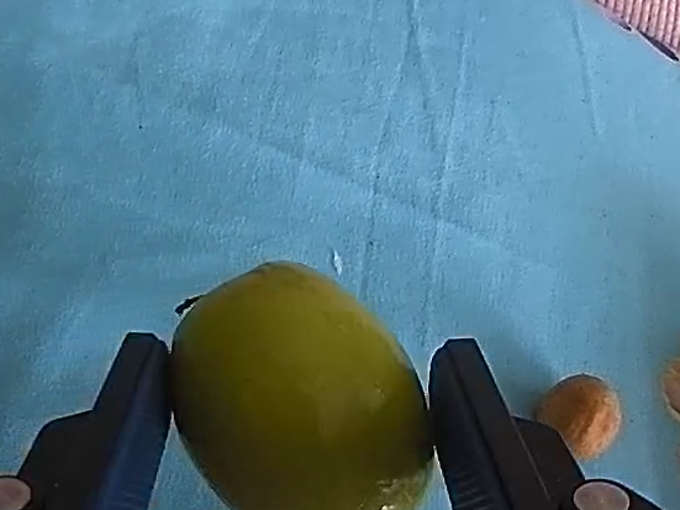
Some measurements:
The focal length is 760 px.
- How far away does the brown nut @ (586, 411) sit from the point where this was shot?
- 19.7 cm
